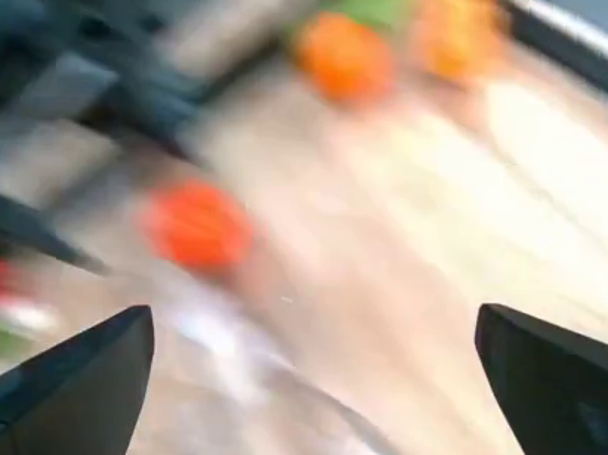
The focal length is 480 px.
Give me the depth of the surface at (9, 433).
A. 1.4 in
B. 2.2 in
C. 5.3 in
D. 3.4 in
B. 2.2 in
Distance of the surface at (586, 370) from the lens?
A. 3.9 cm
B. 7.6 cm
B. 7.6 cm
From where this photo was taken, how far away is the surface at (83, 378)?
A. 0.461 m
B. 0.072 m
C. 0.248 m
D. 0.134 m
B. 0.072 m
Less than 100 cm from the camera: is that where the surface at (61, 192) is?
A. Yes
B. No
A. Yes
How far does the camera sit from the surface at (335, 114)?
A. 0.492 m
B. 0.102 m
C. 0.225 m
A. 0.492 m
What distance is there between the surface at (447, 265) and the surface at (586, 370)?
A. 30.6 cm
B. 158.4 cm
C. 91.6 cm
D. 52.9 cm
A. 30.6 cm
